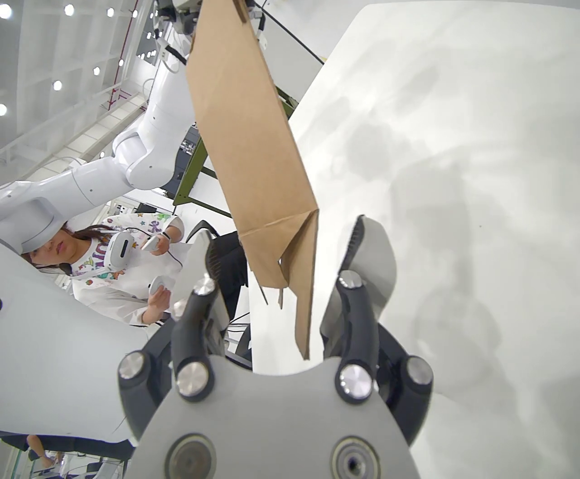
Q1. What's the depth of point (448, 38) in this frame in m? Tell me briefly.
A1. Around 0.247 m.

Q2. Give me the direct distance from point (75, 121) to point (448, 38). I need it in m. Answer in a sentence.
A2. I'd say 6.915 m.

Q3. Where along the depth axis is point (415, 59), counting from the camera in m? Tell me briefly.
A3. Depth: 0.287 m.

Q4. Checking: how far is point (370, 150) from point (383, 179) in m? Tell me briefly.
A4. roughly 0.060 m

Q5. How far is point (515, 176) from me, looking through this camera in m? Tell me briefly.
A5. About 0.158 m.

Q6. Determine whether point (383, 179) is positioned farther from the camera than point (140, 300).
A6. No

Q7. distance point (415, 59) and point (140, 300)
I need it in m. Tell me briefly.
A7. 1.095 m or so.

